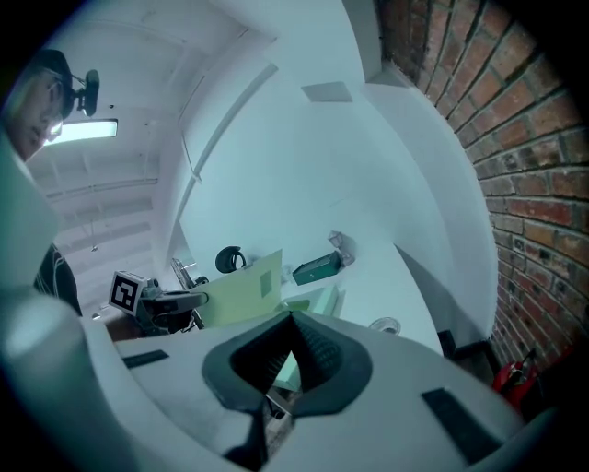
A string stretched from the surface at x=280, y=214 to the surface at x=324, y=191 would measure 311mm.
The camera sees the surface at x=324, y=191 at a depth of 694mm.
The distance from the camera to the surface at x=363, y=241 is 654mm.
